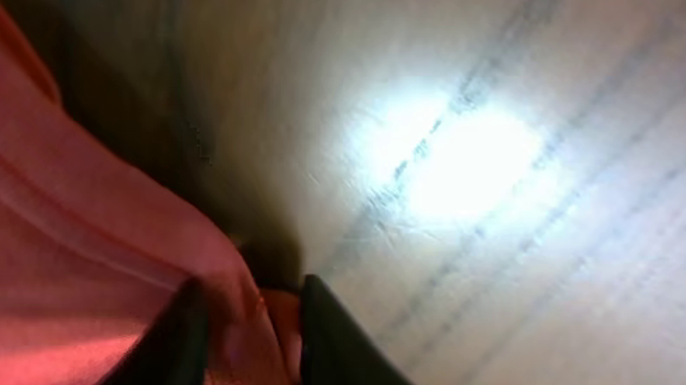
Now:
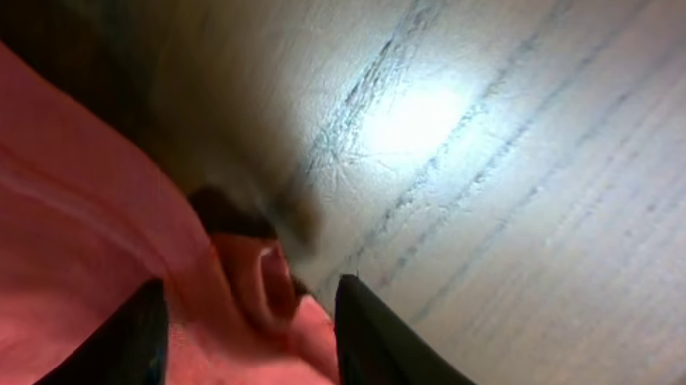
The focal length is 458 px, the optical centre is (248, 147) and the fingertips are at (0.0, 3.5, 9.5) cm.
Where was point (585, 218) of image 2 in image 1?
[637, 290]
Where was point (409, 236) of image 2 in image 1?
[455, 304]
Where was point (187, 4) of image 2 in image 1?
[246, 86]
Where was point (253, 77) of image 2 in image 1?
[306, 153]
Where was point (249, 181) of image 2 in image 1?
[297, 250]
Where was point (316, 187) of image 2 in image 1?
[363, 256]
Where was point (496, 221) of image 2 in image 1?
[543, 290]
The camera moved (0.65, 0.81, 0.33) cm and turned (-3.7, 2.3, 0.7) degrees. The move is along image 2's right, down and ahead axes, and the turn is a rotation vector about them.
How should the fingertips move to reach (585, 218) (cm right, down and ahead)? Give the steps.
Match in image 1: (637, 290)
Lens distortion: small
Corrected for the turn = (637, 290) rotated by (3.7, -2.3, -0.7) degrees = (602, 250)
Parallax in y = 250 - 218 = 32 px
Pixels from centre = 250 - 147 = 103 px
Depth = (focal length * move down - pixels from centre * move ahead) / parallax = (458 * 0.81 - 103 * 0.33) / 32 = (370.98 - 33.99) / 32 = 336.99 / 32 = 10.5 cm
Right of the camera = (x - centre x) * depth / focal length = (585 - 248) * 10.5 / 458 = 7.7 cm
Down from the camera = (y - centre y) * depth / focal length = (218 - 147) * 10.5 / 458 = 1.6 cm
Offset = (right, down, depth) - fingertips = (7.7, 1.6, 10.5) - (0.0, 3.5, 9.5) = (7.7, -1.9, 1.0) cm
If I closed now, would that point be between the fingertips? no
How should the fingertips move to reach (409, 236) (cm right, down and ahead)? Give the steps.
Match in image 1: (455, 304)
Lens distortion: small
Corrected for the turn = (455, 304) rotated by (3.7, -2.3, -0.7) degrees = (431, 267)
Parallax in y = 267 - 236 = 31 px
Pixels from centre = 267 - 147 = 120 px
Depth = (focal length * move down - pixels from centre * move ahead) / parallax = (458 * 0.81 - 120 * 0.33) / 31 = (370.98 - 39.6) / 31 = 331.38 / 31 = 10.7 cm
Right of the camera = (x - centre x) * depth / focal length = (409 - 248) * 10.7 / 458 = 3.8 cm
Down from the camera = (y - centre y) * depth / focal length = (236 - 147) * 10.7 / 458 = 2.1 cm
Offset = (right, down, depth) - fingertips = (3.8, 2.1, 10.7) - (0.0, 3.5, 9.5) = (3.8, -1.4, 1.2) cm
If I closed now, would that point be between the fingertips? no
